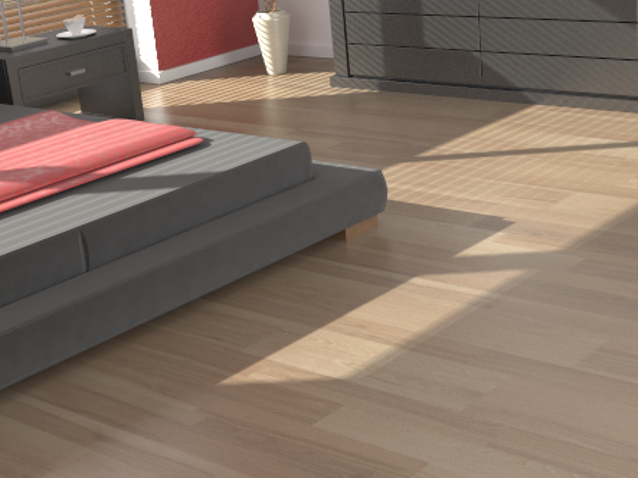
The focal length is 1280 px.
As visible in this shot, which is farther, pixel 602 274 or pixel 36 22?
pixel 36 22

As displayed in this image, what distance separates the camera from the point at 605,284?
3.46m

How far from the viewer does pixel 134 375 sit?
10.4 ft

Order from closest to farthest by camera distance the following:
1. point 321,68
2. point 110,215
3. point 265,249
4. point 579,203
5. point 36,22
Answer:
point 110,215, point 265,249, point 579,203, point 36,22, point 321,68

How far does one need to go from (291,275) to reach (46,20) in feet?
10.1

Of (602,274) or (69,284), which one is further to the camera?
(602,274)

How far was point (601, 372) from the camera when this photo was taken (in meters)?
2.95

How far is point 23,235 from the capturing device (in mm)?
3320

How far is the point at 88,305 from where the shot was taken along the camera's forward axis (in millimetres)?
3204

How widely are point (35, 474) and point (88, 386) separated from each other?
1.41 feet

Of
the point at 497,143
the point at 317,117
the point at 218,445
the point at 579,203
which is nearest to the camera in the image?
the point at 218,445

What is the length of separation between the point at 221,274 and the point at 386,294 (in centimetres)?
46

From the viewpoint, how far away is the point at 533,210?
4.11 meters

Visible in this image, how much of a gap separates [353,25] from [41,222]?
9.59 ft

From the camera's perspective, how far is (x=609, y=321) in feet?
10.6

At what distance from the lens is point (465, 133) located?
5.12 m

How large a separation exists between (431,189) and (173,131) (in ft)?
3.09

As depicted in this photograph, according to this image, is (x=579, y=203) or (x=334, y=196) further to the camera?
(x=579, y=203)

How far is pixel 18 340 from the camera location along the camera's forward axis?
3.05 metres

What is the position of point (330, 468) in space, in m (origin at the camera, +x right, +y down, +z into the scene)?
(0.02, 0.47, 2.64)

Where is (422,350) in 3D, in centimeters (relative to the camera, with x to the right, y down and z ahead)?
(26, 28, 316)

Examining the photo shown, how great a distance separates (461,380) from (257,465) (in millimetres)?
568

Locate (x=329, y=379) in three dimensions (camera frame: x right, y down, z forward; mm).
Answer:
(24, 335, 3046)
